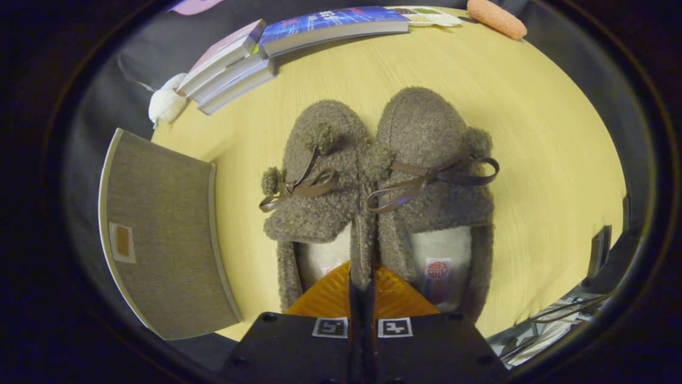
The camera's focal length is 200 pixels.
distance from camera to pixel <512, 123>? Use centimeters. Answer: Roughly 15.5 cm.
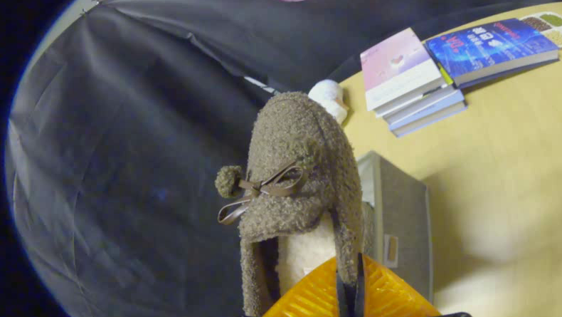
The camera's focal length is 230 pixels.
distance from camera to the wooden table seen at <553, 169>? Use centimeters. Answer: Roughly 15.2 cm.
